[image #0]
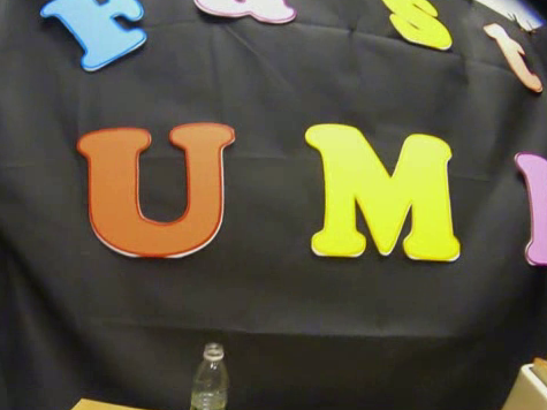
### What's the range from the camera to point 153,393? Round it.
about 61 cm

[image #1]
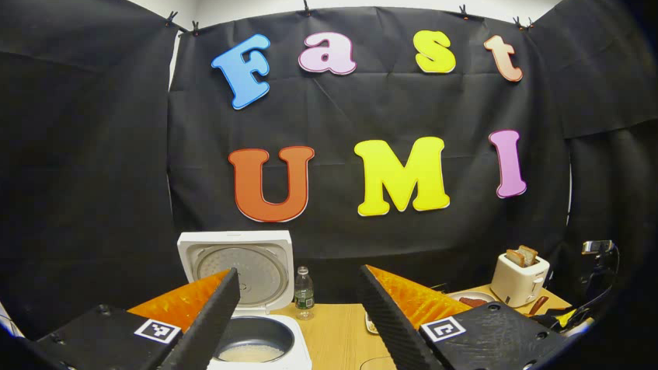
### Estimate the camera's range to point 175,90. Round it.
about 80 cm

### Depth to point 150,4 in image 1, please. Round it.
about 75 cm

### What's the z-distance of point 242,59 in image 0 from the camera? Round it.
about 72 cm

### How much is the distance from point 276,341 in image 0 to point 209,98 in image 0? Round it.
about 54 cm

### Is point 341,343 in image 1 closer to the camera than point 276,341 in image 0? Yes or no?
yes

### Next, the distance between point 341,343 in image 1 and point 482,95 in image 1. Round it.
about 105 cm

